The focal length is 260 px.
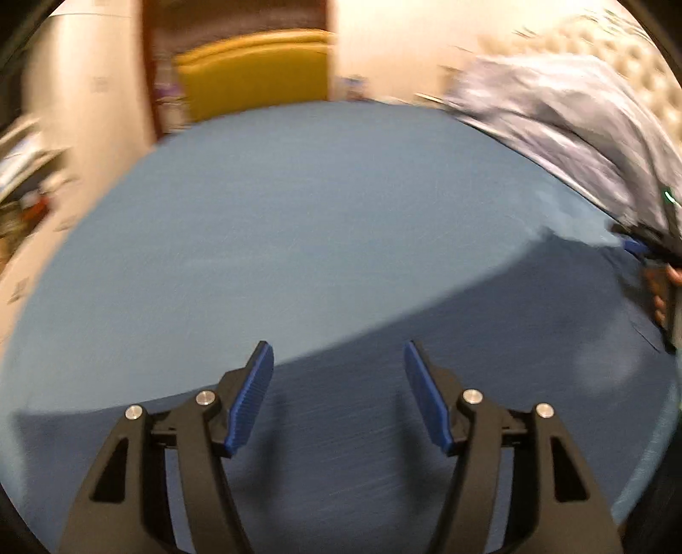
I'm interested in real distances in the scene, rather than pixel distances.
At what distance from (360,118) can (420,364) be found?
37.07 inches

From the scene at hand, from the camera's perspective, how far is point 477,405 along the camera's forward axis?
0.218 ft

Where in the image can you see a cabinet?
[85,85]

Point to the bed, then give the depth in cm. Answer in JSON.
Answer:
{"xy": [299, 222], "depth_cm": 32.0}

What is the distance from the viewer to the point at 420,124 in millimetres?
783

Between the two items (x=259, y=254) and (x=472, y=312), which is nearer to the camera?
(x=472, y=312)

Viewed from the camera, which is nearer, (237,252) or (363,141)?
(237,252)

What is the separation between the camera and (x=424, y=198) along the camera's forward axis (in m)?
0.368

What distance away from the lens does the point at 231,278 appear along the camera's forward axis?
25.2 centimetres

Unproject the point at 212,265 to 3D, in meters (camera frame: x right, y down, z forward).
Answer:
(-0.142, -0.019, 0.265)

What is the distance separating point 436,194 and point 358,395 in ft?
1.107

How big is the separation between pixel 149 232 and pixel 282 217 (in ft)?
0.722

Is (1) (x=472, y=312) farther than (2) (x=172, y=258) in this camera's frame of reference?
No

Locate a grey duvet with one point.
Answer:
(576, 124)

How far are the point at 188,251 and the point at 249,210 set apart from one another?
107 millimetres

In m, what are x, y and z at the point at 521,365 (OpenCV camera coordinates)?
(0.143, 0.065, 0.167)

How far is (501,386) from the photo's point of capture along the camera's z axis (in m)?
0.157

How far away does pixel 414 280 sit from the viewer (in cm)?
24.8

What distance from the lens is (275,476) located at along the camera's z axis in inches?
4.80

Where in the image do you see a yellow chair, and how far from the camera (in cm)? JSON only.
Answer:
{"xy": [256, 73], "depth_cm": 96.2}

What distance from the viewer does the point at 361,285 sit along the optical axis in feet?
0.799
